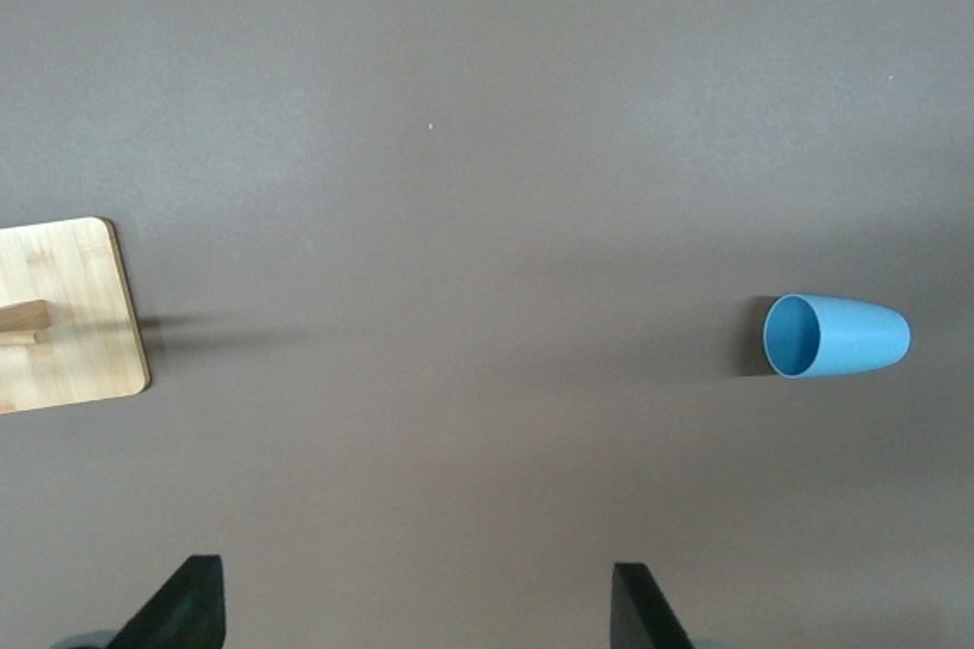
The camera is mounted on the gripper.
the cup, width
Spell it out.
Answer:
three inches
